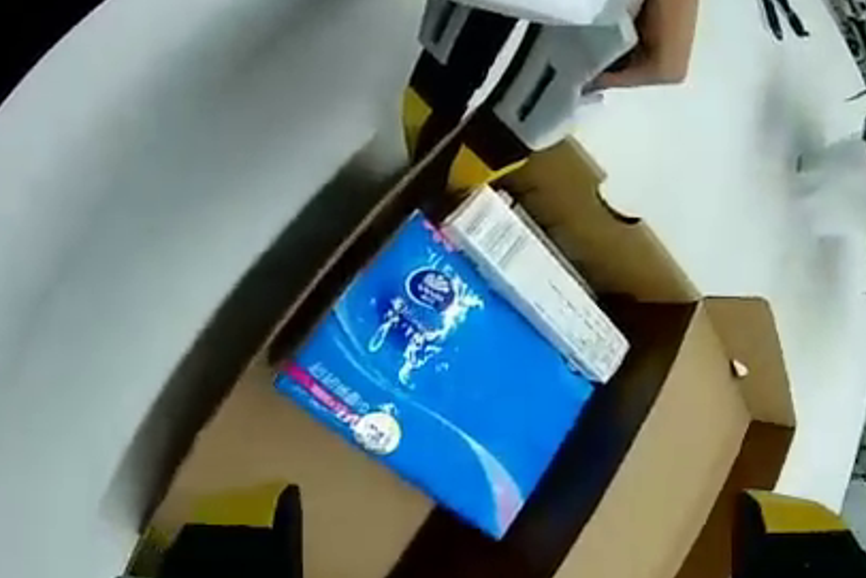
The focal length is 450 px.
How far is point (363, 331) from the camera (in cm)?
17.5
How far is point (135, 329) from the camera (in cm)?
17.2
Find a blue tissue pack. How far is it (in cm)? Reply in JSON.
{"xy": [421, 365], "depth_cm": 18.6}
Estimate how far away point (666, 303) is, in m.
0.251
